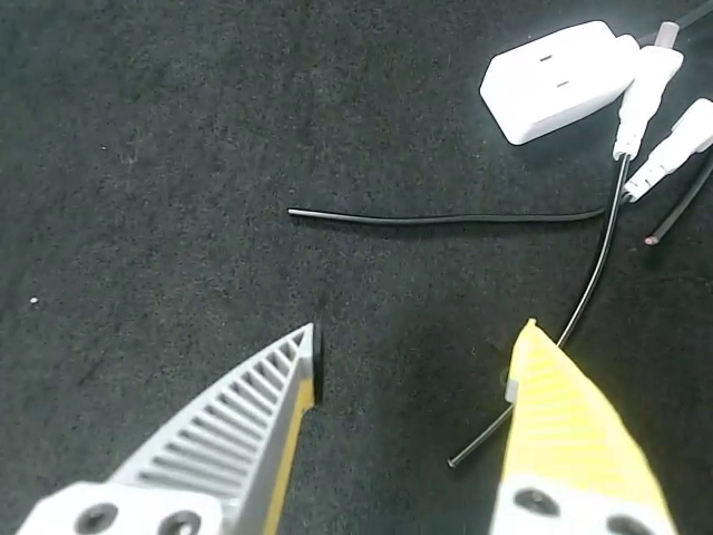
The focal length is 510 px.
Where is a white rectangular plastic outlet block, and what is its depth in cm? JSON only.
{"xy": [546, 84], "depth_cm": 18.4}
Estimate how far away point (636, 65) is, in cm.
18.4
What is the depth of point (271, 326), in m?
0.179
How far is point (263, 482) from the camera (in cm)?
8.6
